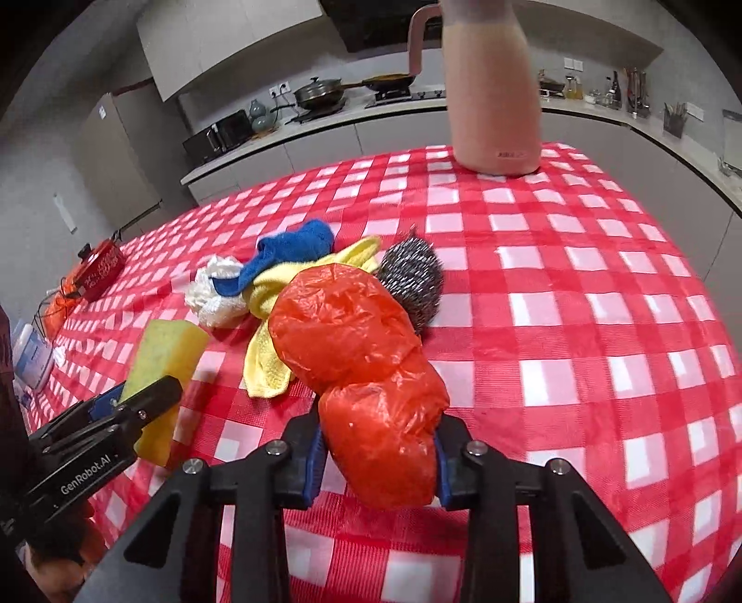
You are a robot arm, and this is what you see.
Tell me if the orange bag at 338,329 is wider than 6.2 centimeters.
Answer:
No.
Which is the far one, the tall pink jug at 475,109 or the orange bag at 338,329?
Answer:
The tall pink jug.
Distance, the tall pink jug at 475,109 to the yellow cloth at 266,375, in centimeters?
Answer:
35.0 centimeters.
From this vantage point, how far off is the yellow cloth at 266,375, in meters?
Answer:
0.173 meters.
